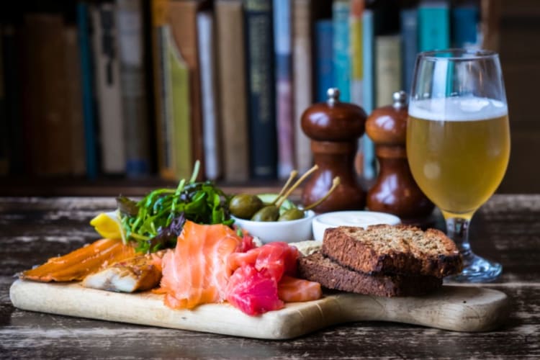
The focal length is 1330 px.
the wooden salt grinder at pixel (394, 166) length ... 108 mm
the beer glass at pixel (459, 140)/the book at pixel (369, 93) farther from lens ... the book
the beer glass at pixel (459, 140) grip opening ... 77 mm
